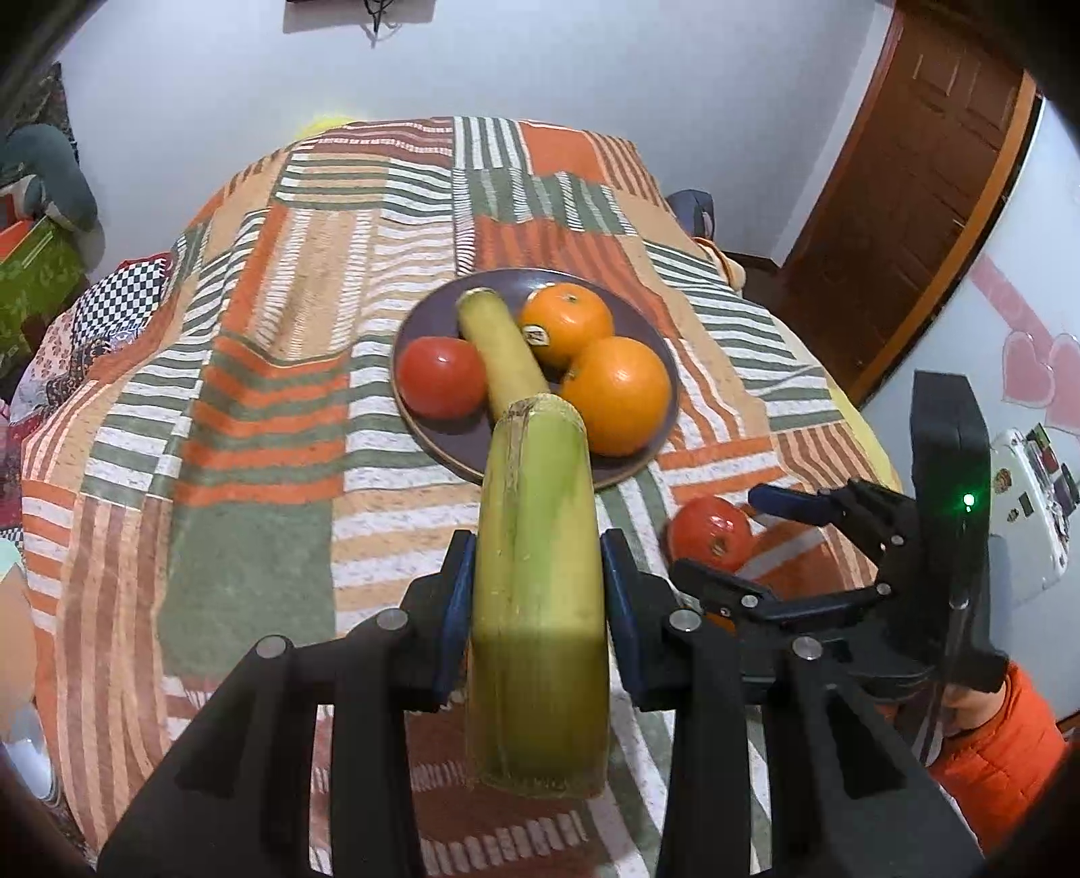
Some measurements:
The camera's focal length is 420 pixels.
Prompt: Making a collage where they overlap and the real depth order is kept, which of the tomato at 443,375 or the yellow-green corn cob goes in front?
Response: the yellow-green corn cob

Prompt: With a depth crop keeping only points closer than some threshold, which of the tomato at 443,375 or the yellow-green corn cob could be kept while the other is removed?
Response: the yellow-green corn cob

